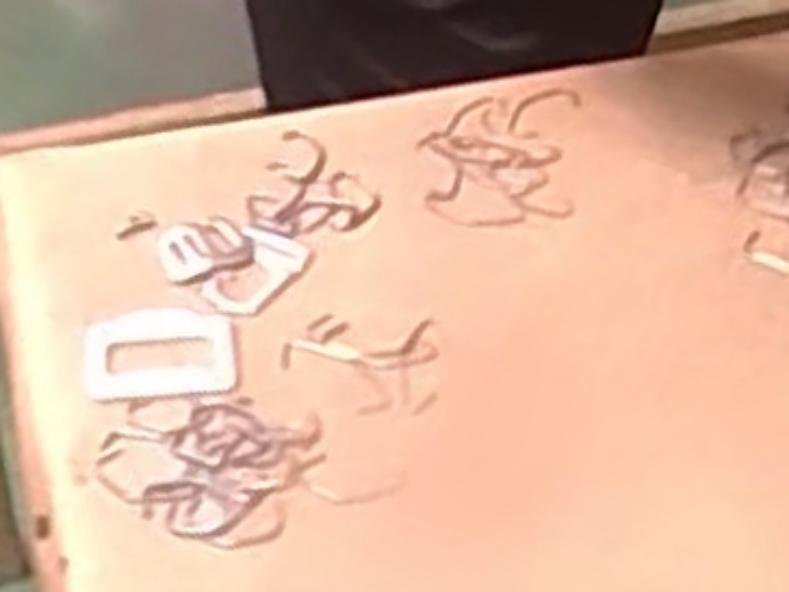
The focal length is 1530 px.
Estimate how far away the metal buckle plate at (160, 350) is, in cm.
53.2
